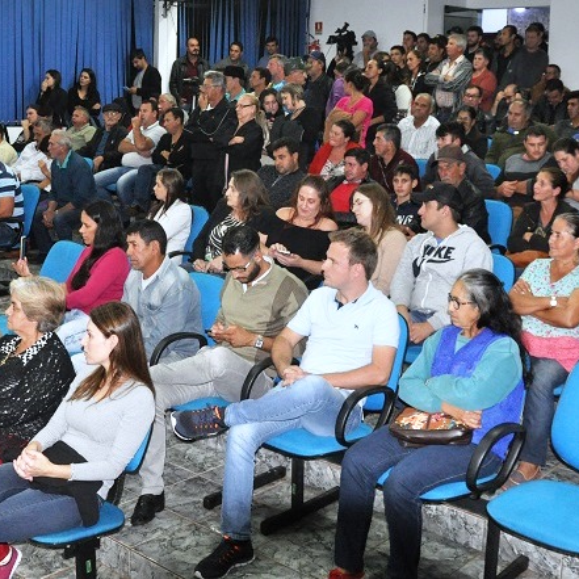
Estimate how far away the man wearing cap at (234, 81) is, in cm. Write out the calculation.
Edge pixels: (230, 65), (234, 102)
Actual size: about 36.3 cm
Apparent size = sqrt((234 - 230)^2 + (102 - 65)^2) = 37 px
Focal length: about 1090 px
Distance = focal length * actual size / apparent size = 1090 * 36.3 / 37 = 1069.4 cm
